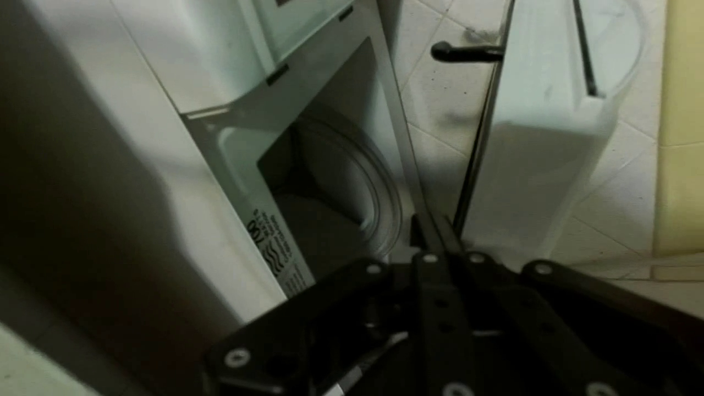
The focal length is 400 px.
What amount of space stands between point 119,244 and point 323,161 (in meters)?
0.235

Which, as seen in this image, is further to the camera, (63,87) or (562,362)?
(63,87)

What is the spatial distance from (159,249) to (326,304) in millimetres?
149

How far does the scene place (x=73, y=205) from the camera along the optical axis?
0.701 ft

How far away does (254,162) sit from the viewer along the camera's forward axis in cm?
19.5

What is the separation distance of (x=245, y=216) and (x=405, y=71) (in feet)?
0.853

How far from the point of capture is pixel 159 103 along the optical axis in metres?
0.147

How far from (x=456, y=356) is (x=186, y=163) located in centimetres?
13.1

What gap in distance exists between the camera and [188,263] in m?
0.214

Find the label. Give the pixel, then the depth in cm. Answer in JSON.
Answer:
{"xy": [278, 251], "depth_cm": 21.0}

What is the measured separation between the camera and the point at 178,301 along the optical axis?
0.246 metres

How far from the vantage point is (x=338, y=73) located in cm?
35.6

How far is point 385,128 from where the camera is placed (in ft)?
1.239

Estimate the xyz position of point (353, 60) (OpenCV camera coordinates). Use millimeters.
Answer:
(-2, -118, 344)

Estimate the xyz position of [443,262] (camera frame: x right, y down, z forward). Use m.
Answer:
(0.028, 0.020, 0.127)

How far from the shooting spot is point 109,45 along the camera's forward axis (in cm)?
13.6

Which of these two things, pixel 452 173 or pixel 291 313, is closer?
pixel 291 313

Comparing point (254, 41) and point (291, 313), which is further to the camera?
point (254, 41)
